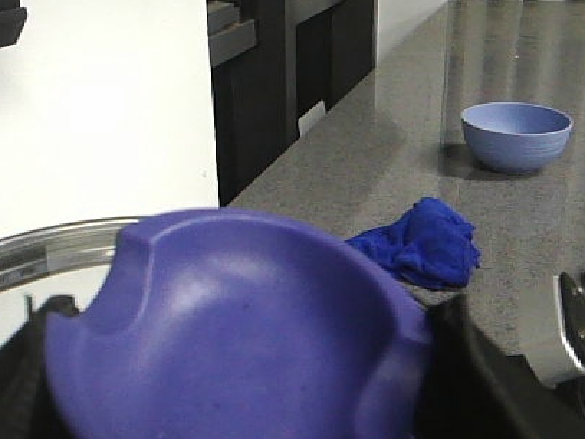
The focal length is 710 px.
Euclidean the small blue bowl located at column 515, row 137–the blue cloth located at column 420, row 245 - 27.5 centimeters.
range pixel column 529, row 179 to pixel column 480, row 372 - 94.6 centimeters.
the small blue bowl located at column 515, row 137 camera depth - 95.9 centimeters.
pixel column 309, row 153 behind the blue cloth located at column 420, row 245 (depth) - 32.5 centimeters.
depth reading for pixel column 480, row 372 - 10.5 centimeters.
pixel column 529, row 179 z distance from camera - 99.9 centimeters.
